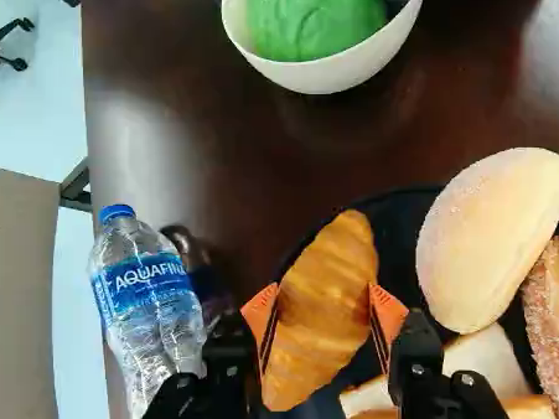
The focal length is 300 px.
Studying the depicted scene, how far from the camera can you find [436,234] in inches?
6.19

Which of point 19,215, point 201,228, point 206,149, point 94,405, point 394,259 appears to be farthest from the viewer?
point 94,405

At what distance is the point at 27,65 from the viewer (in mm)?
2104

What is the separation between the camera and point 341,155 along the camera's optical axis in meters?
0.26

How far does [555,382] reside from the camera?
0.389 feet

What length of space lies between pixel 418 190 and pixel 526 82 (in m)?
0.13

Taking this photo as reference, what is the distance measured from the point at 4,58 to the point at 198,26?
243.7cm

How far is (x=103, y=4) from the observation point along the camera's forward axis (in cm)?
47.1

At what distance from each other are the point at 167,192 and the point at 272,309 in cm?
19.5

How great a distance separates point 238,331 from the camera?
0.13 meters

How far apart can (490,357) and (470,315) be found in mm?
27

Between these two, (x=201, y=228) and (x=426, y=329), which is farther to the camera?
(x=201, y=228)

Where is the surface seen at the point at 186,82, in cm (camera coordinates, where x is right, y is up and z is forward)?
(-10.0, 13.9, 35.7)

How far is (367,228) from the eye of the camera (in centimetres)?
19.8

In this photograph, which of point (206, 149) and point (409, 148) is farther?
point (206, 149)

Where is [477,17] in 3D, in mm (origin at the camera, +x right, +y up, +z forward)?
(174, 169, 250)

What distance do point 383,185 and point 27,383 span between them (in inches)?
22.84

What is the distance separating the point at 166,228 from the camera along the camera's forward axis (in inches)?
11.88

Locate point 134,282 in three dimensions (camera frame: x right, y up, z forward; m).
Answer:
(-0.104, -0.053, 0.226)

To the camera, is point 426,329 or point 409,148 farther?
point 409,148

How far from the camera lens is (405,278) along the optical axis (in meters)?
0.20

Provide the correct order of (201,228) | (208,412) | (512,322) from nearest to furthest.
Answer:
1. (208,412)
2. (512,322)
3. (201,228)

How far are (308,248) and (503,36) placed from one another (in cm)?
24.4
